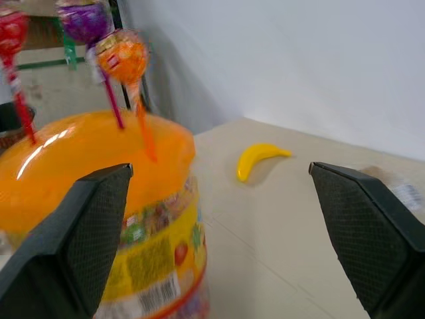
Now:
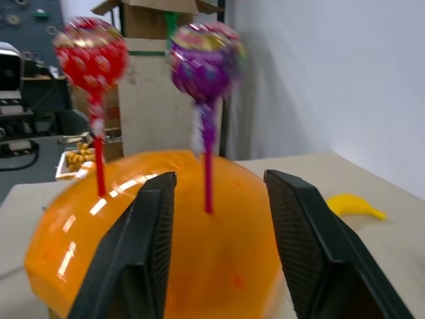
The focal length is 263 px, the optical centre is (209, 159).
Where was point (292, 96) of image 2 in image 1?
[200, 78]
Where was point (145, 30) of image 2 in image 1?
[37, 40]
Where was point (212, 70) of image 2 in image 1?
moved
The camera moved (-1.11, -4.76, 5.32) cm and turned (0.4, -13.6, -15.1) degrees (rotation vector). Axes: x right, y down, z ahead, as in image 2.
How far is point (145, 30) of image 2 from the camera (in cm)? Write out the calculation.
Match in image 1: (37, 40)
Lens distortion: small
Without the rotation = (37, 40) rotated by (-0.4, 13.6, 15.1) degrees = (147, 25)
Disparity in y = 25 - 30 = -5 px, too small to triangulate
Depth by eye: about 87.3 cm
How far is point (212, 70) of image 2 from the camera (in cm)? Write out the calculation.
Match in image 1: it moved, so can't triangulate
Depth by eye: about 13.6 cm
